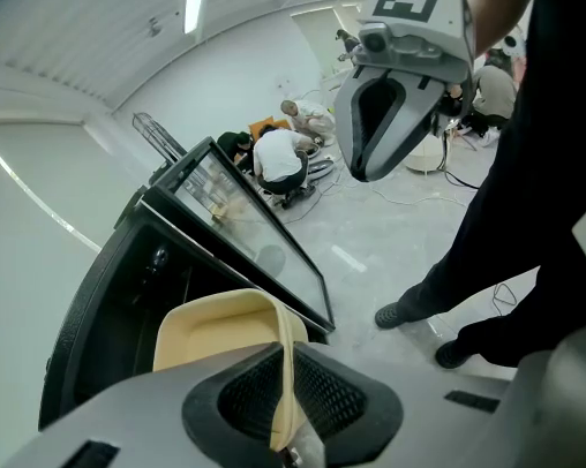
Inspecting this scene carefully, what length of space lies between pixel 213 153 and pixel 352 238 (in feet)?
3.614

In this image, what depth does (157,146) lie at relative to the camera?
833 millimetres

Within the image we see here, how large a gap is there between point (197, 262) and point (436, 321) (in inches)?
43.83

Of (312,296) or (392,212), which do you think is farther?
(392,212)

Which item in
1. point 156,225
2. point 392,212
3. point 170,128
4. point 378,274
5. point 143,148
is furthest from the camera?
point 170,128

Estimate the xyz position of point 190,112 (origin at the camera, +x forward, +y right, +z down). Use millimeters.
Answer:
(2860, -1990, -2506)

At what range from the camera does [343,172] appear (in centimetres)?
195.3

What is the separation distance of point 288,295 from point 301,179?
1278mm

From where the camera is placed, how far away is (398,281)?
94.1cm

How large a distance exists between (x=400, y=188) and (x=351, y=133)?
1557 mm

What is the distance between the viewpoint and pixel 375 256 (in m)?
1.125

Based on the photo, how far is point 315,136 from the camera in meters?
2.707

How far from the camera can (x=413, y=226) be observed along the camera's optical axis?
1.114 meters

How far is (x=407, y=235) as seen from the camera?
1097 millimetres

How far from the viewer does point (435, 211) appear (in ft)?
3.568

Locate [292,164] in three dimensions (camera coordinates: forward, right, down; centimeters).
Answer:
(152.2, -0.2, -62.6)

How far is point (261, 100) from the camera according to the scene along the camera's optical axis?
324.2 cm

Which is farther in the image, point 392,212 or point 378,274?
point 392,212

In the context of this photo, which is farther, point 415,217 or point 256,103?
point 256,103

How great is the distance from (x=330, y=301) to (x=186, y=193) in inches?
39.92

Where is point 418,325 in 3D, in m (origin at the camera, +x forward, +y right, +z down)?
(0.742, 0.677, 0.470)

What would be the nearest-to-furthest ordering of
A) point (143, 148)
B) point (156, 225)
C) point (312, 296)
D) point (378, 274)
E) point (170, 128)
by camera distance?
point (156, 225) → point (312, 296) → point (378, 274) → point (143, 148) → point (170, 128)

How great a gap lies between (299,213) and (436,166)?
1.354m
